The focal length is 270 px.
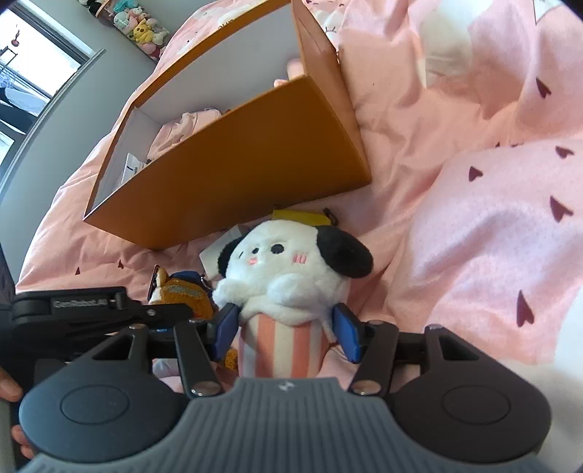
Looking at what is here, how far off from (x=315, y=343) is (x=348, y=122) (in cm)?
15.5

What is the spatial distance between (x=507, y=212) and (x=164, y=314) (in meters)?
0.225

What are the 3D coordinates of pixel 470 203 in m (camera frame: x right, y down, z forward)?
(0.099, -0.022, 0.123)

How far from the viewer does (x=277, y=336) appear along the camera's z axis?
11.8 centimetres

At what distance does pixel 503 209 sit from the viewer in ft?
0.335

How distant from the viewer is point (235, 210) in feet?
0.829

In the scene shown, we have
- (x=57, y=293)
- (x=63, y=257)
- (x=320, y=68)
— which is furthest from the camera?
(x=63, y=257)

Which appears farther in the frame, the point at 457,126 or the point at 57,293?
the point at 457,126

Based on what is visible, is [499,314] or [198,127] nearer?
[499,314]

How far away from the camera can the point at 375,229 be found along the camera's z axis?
0.195 metres

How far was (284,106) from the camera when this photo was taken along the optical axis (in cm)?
14.1

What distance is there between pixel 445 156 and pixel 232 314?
184 mm

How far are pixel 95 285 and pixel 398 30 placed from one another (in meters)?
0.535

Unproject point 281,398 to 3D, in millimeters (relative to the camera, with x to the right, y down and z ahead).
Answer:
(-1, 34, 53)

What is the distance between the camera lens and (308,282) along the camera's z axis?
125 mm

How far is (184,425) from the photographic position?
0.141ft

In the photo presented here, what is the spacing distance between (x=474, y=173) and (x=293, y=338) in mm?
138

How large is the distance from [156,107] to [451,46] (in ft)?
1.334

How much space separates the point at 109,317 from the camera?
0.137 metres

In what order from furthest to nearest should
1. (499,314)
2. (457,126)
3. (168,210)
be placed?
1. (168,210)
2. (457,126)
3. (499,314)

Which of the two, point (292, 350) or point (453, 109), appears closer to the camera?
point (292, 350)

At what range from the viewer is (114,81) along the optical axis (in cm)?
141.6

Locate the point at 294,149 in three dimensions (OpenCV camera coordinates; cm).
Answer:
(0.4, -6.4, 17.7)
